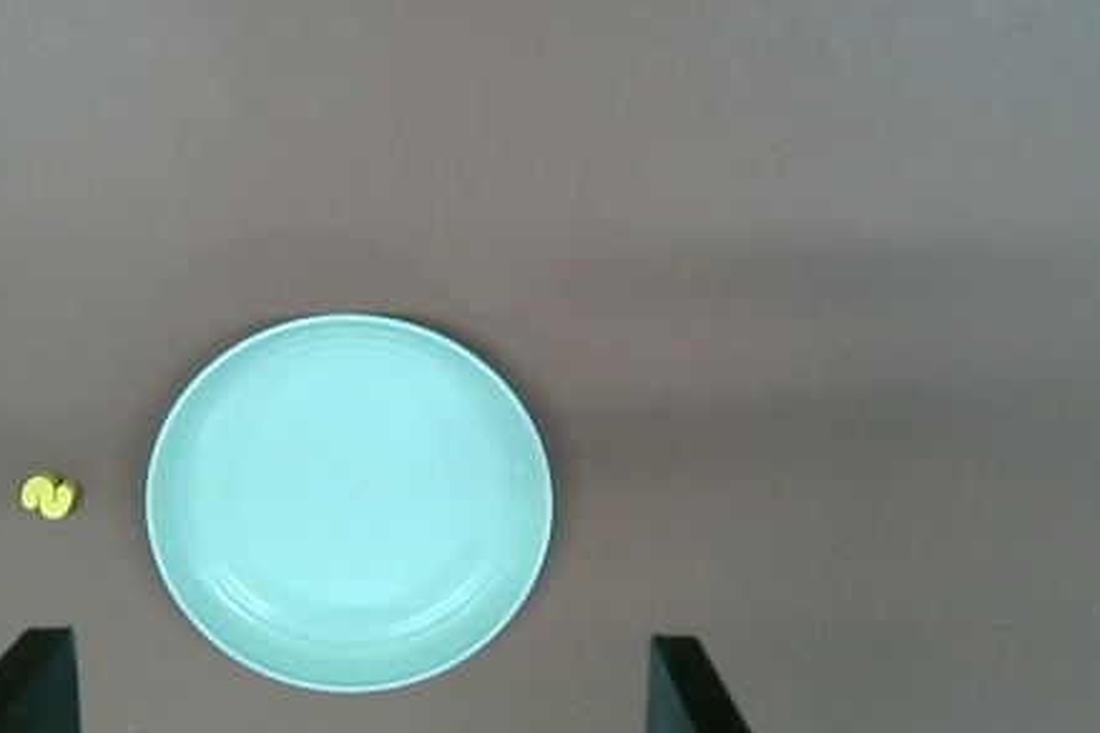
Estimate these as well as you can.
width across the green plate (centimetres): 19.9
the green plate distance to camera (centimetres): 49.7
